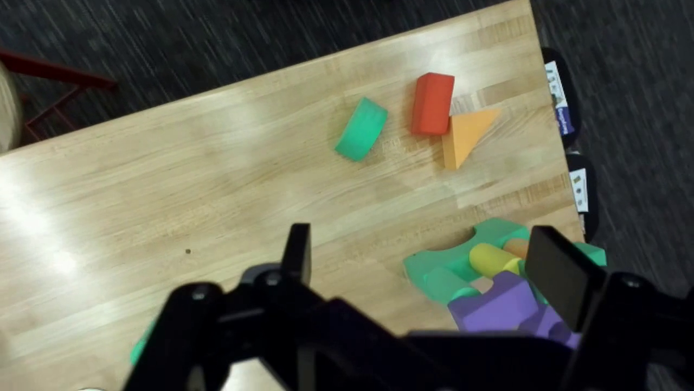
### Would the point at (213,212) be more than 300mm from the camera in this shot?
yes

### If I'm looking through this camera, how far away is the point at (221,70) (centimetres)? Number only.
141.3

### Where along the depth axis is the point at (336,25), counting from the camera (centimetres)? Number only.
145.3

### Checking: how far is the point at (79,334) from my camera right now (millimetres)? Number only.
499

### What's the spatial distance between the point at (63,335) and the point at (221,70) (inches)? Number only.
43.7

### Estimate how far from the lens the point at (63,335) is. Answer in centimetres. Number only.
49.5

